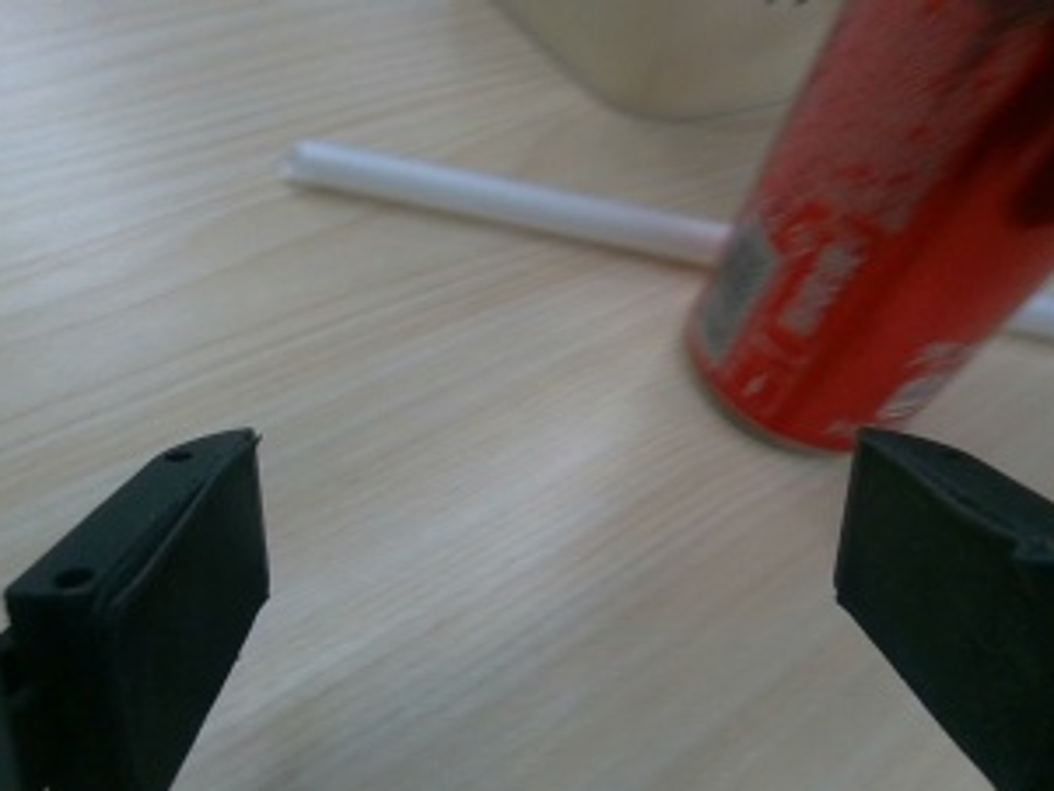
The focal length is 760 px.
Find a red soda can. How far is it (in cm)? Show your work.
Position in the image: (894, 225)
Edges: (819, 53), (1049, 272)
Size in the image = √((1049 - 819)² + (272 - 53)²) = 318 px
Physical size ≈ 5.4 cm
Distance = focal length × physical size / size in the image = 760 × 5.4 / 318 = 12.9 cm
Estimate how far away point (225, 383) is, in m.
0.164
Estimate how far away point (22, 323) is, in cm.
16.5
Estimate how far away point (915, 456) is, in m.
0.084
